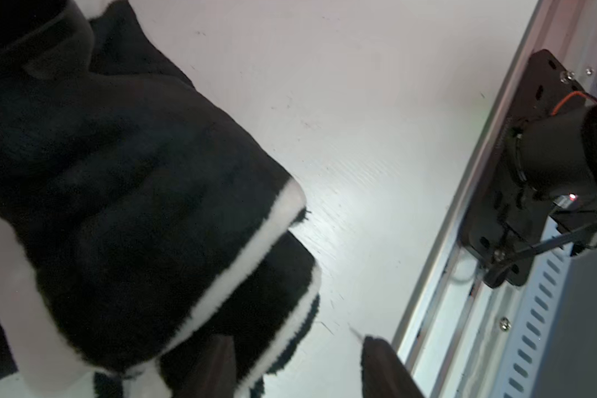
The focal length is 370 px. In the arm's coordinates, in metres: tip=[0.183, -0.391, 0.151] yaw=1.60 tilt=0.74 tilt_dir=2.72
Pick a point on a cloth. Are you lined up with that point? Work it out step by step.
Cloth: at (108, 244)
Spot straight below the gripper: (260, 330)
Error right in the picture: about -0.048 m
Error up in the picture: about 0.026 m
Picture right, in the arm's axes = (cos(yaw), sin(yaw)) = (cos(1.60), sin(1.60)) = (-0.029, 1.000)
Picture up, in the arm's axes = (-sin(yaw), cos(yaw)) = (-1.000, -0.029)
Move = error right * picture right + error up * picture up = -0.048 * (-0.029, 1.000) + 0.026 * (-1.000, -0.029) = (-0.025, -0.049) m
New position = tip + move = (0.183, -0.391) + (-0.025, -0.049) = (0.158, -0.440) m
Distance to move = sqrt((-0.025)^2 + (-0.049)^2) = 0.055 m
Lined up (within 0.02 m)? 0.055 >= 0.02, so no
